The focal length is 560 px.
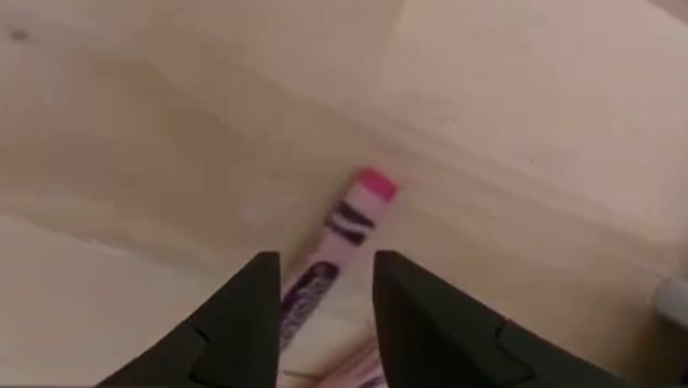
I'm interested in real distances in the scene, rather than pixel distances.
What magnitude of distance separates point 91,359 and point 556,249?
0.358 ft

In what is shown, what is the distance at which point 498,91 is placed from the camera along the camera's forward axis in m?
0.13

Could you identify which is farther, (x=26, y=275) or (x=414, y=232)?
(x=414, y=232)

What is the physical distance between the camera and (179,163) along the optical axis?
110 mm

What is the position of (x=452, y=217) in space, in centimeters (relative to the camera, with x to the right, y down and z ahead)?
(2.4, 0.5, 13.0)

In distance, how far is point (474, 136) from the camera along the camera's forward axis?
127 millimetres

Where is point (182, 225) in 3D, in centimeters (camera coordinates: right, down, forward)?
(-3.4, 0.7, 11.3)

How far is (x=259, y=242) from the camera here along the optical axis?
11.9 cm

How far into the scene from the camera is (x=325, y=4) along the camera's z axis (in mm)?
111

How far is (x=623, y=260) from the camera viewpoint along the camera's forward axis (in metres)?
0.14

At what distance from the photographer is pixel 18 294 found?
0.11m

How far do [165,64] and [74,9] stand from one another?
1.9 centimetres

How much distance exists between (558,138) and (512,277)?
0.112 feet

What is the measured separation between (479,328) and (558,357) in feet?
0.03

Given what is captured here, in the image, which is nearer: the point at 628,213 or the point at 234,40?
the point at 234,40

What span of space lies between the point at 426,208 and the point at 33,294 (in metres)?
0.09

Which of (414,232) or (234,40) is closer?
(234,40)

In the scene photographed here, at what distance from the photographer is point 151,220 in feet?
0.36

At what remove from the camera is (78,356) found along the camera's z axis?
0.11m

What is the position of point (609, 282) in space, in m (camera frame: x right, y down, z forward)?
(0.065, 0.022, 0.146)

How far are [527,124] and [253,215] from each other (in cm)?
6.5
